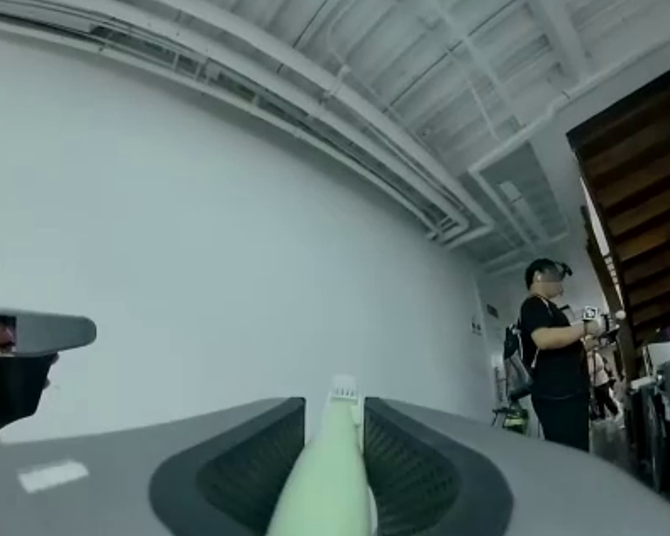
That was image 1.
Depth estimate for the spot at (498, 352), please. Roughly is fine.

About 2.3 m

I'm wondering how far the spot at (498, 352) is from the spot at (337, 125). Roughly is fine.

About 2.6 m

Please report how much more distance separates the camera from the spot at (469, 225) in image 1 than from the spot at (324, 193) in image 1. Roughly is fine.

About 0.6 m

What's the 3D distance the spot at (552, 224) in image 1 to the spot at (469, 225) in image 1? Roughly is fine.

About 1.2 m

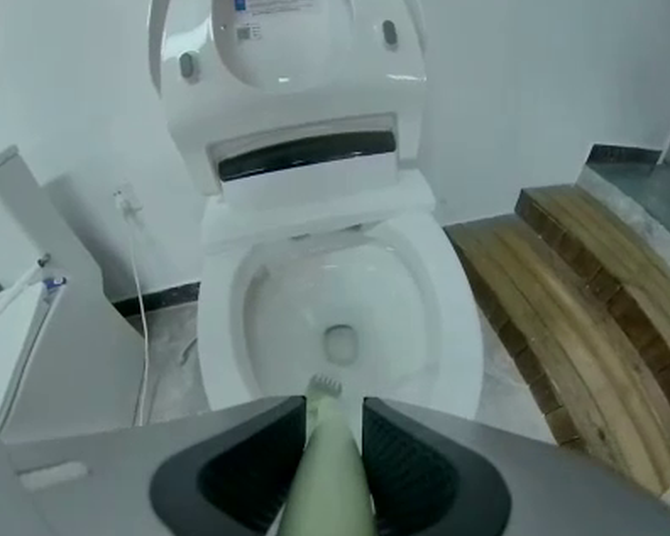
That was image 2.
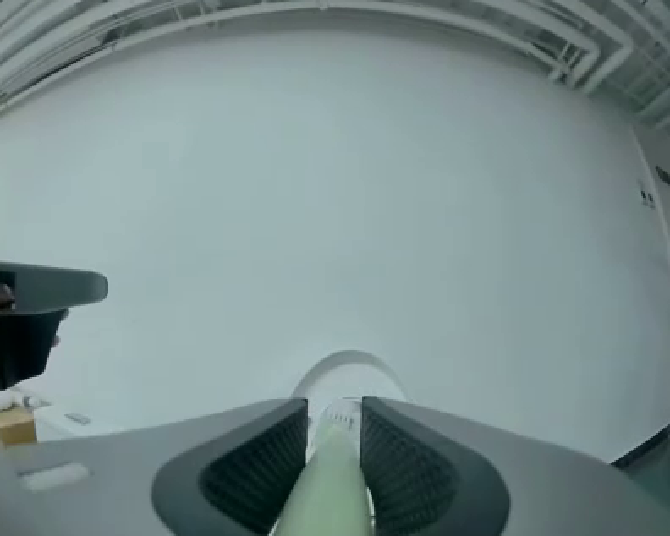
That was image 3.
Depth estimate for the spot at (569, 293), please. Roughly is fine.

About 0.8 m

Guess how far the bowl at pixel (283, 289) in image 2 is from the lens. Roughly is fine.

About 0.5 m

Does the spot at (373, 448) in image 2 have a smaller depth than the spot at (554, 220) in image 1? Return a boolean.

True

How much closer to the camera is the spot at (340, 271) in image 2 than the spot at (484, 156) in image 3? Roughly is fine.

0.4 m

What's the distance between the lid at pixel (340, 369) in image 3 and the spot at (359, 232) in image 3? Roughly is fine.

About 0.4 m

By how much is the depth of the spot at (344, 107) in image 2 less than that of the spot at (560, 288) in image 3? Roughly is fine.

0.4 m

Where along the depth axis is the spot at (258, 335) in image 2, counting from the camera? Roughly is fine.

About 0.4 m

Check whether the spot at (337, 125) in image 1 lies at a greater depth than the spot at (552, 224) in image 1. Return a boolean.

False

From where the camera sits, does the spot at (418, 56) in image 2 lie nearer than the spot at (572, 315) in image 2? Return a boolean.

True

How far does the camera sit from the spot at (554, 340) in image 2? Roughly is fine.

About 0.5 m

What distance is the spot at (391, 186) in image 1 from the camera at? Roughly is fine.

About 1.7 m

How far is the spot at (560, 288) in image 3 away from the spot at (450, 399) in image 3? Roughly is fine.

About 0.6 m

